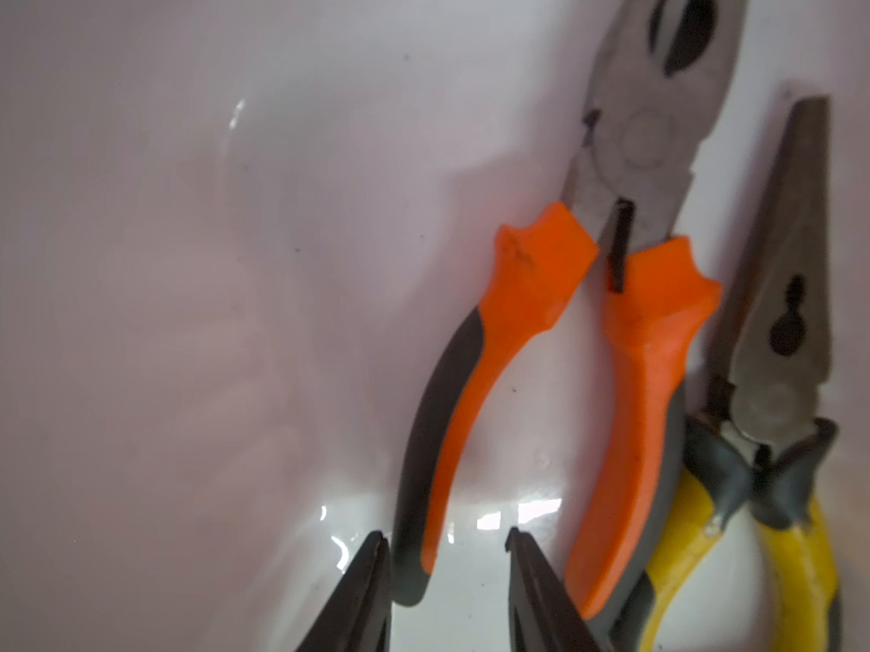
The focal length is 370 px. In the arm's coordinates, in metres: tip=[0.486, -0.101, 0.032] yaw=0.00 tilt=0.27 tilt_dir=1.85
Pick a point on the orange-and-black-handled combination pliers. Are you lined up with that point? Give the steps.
Orange-and-black-handled combination pliers: pixel (645, 349)
Where the gripper would land: (463, 508)
Offset right in the picture ≈ 0.042 m
Offset up in the picture ≈ 0.050 m
Picture right, in the arm's axes = (cos(yaw), sin(yaw)) = (cos(0.00), sin(0.00)) = (1.000, 0.000)
Picture up, in the arm's axes = (-sin(yaw), cos(yaw)) = (0.000, 1.000)
Move = offset right * picture right + offset up * picture up = 0.042 * (1.000, 0.000) + 0.050 * (0.000, 1.000) = (0.042, 0.050) m
Goal = tip + move = (0.486, -0.101) + (0.042, 0.050) = (0.528, -0.051) m
Length of the move = sqrt(0.042^2 + 0.050^2) = 0.065 m
Lined up (within 0.02 m)? 0.065 >= 0.02, so no
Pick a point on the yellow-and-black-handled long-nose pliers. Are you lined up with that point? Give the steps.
Yellow-and-black-handled long-nose pliers: pixel (781, 339)
Where the gripper would land: (463, 508)
Offset right in the picture ≈ 0.077 m
Offset up in the picture ≈ 0.050 m
Picture right, in the arm's axes = (cos(yaw), sin(yaw)) = (cos(0.00), sin(0.00)) = (1.000, 0.000)
Picture up, in the arm's axes = (-sin(yaw), cos(yaw)) = (0.000, 1.000)
Move = offset right * picture right + offset up * picture up = 0.077 * (1.000, 0.000) + 0.050 * (0.000, 1.000) = (0.077, 0.050) m
Goal = tip + move = (0.486, -0.101) + (0.077, 0.050) = (0.563, -0.051) m
Length of the move = sqrt(0.077^2 + 0.050^2) = 0.092 m
Lined up (within 0.02 m)? 0.092 >= 0.02, so no
